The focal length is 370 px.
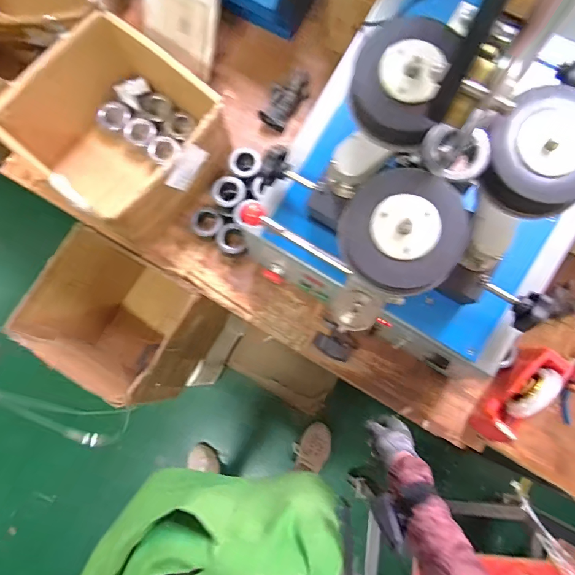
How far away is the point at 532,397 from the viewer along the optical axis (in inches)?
25.01

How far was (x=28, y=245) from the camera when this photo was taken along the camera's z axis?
1.862 meters

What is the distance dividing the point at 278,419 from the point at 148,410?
506mm

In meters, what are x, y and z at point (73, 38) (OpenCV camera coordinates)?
(-0.412, -0.480, 0.788)

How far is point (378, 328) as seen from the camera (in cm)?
69.4

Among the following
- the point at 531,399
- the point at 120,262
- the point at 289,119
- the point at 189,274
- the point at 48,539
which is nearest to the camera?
the point at 531,399

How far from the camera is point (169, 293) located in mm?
1219

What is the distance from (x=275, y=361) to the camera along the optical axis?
4.658ft

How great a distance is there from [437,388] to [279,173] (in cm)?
52.2

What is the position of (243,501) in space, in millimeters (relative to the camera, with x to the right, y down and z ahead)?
(-71, 354, 594)

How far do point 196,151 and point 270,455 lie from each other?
3.692 ft

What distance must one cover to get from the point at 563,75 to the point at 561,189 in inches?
9.86

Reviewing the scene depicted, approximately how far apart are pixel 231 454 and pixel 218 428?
0.112 meters

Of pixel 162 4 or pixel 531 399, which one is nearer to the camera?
pixel 531 399

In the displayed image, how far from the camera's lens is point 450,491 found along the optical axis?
49.85 inches

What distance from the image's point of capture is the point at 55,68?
796 millimetres

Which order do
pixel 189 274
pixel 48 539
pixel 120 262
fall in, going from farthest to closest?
pixel 48 539, pixel 120 262, pixel 189 274

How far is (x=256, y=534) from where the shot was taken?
459 millimetres

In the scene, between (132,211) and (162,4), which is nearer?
(132,211)

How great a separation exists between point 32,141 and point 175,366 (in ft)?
1.909

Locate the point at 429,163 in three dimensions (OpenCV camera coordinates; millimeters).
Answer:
(159, -136, 410)

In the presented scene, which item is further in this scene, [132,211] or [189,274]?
[189,274]

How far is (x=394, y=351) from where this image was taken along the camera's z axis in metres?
0.748
